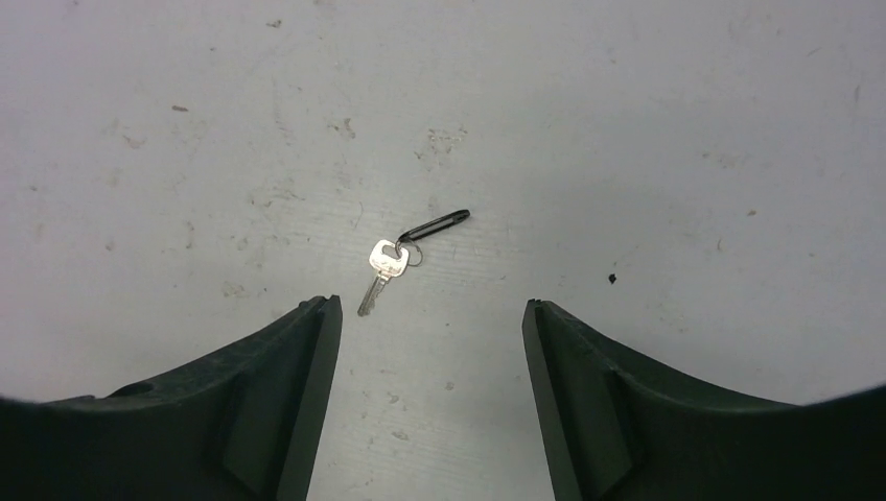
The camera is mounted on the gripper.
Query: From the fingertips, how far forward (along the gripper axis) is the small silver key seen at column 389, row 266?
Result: About 0.103 m.
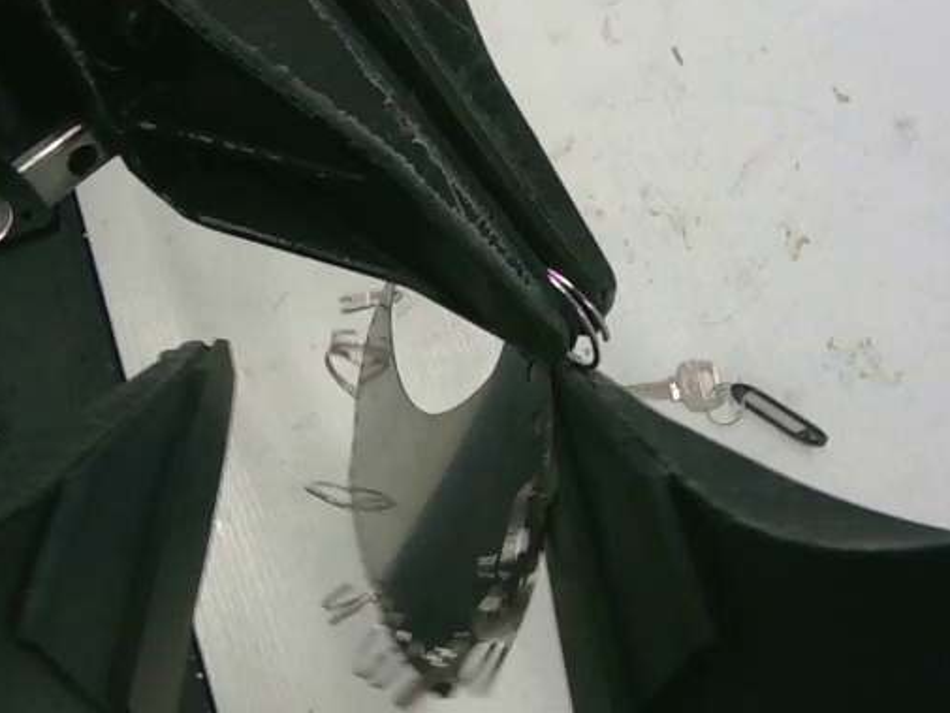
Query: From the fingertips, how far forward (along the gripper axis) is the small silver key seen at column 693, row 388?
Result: About 0.128 m.
